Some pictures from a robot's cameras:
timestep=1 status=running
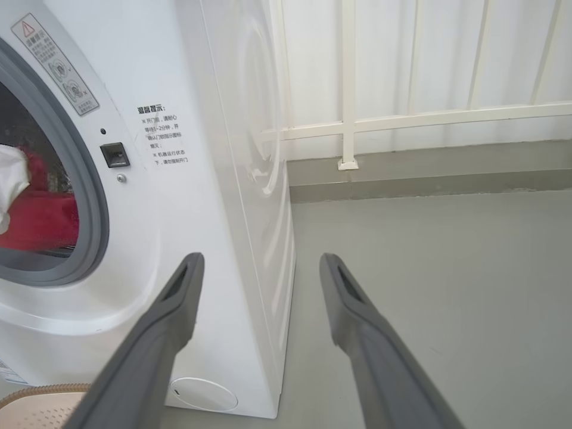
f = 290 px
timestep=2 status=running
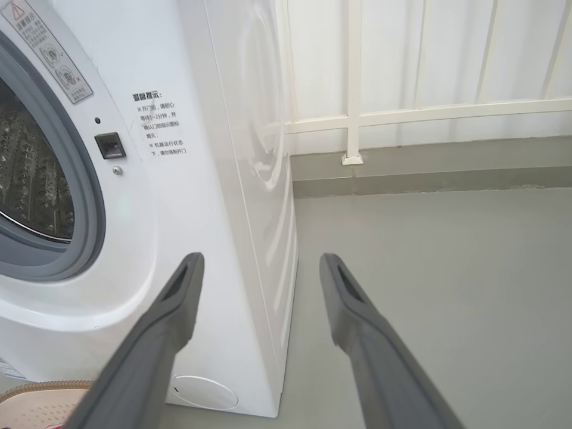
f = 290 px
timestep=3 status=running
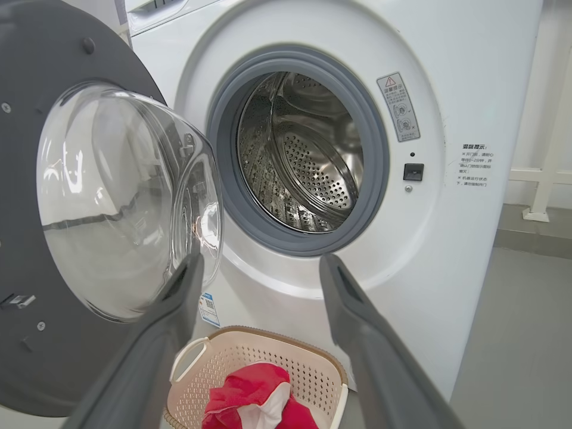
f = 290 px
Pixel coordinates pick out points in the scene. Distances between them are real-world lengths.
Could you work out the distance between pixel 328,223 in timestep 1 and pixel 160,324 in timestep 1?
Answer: It's about 0.858m.
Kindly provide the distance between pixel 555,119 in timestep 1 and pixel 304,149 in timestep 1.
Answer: roughly 0.848m
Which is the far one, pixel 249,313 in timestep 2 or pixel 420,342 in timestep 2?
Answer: Pixel 420,342 in timestep 2 is farther.
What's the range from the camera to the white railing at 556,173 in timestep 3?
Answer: 0.920m or so.
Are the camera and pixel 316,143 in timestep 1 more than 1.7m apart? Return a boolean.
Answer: False
